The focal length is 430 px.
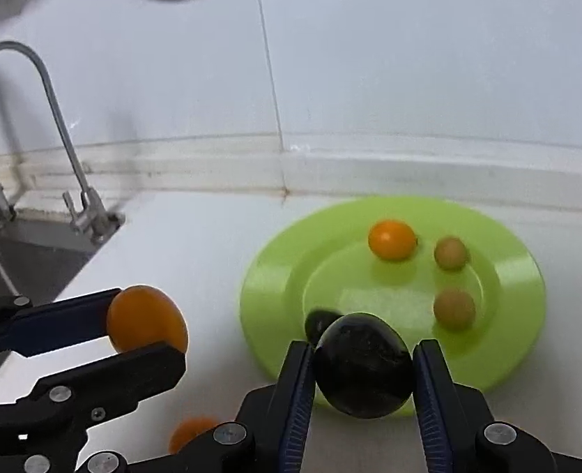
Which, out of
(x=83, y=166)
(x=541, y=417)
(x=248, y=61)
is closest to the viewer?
(x=541, y=417)

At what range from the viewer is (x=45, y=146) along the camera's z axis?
23.43 inches

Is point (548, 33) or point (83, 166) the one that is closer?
point (548, 33)

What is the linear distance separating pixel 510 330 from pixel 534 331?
1.6 cm

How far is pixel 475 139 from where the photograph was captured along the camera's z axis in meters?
0.369

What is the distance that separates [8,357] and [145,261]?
0.171 m

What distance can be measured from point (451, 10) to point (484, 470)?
349 millimetres

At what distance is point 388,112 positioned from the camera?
38.6 centimetres

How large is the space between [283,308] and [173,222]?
0.207m

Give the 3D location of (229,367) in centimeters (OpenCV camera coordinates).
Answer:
(-4.5, 9.0, 28.9)

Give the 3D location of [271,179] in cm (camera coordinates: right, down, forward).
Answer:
(-2.2, -6.1, 46.2)

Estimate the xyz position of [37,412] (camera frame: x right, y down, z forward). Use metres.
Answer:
(-0.068, 0.044, 0.091)

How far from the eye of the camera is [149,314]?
156mm

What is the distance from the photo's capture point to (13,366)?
319 mm

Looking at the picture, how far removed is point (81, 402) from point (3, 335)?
6.7 cm

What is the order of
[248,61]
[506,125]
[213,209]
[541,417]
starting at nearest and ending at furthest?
[541,417]
[506,125]
[248,61]
[213,209]

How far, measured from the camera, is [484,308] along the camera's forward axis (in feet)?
0.900

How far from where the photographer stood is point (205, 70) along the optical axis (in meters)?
0.426

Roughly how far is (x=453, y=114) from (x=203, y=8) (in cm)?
26.7

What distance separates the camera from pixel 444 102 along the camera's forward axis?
359 mm

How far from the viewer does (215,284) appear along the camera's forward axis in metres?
0.364

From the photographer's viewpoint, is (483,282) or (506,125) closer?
(483,282)
